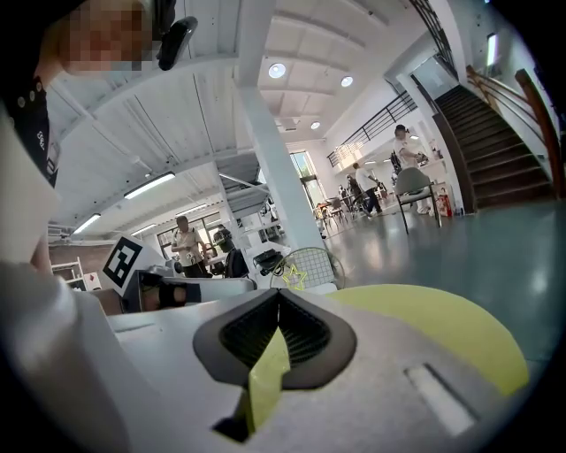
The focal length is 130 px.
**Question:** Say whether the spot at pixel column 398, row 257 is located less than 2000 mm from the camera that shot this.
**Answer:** yes

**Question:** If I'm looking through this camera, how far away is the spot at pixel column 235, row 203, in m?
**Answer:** 1.655 m

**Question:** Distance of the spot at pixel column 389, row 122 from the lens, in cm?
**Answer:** 334.1 cm

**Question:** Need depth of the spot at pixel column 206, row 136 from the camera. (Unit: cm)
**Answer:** 190.2 cm

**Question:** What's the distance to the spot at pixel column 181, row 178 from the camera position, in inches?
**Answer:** 105.4 in

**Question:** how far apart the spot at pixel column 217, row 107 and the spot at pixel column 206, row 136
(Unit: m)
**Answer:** 0.621 m

